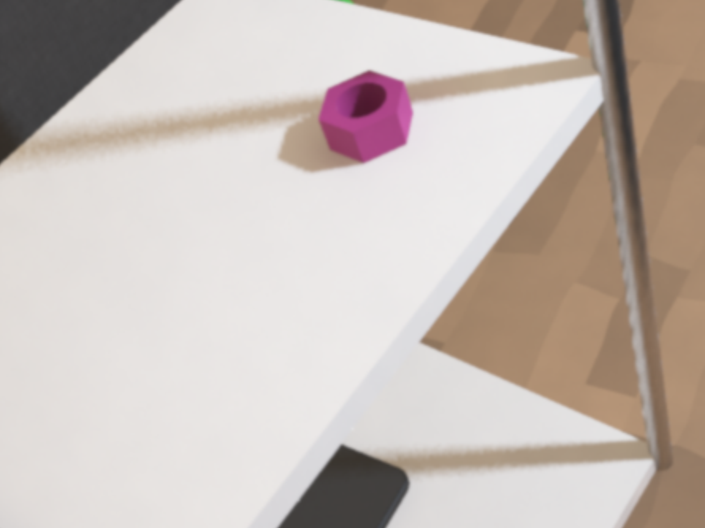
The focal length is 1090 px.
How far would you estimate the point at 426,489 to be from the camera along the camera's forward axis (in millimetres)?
653

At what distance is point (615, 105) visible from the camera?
43.1 centimetres

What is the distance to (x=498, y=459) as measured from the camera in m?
0.653

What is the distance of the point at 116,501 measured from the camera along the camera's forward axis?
0.349 metres

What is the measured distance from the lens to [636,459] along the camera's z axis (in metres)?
0.629

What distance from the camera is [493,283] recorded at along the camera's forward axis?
0.759 metres

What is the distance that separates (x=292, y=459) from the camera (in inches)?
13.46

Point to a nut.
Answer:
[371, 129]

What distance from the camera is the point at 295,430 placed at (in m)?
0.349
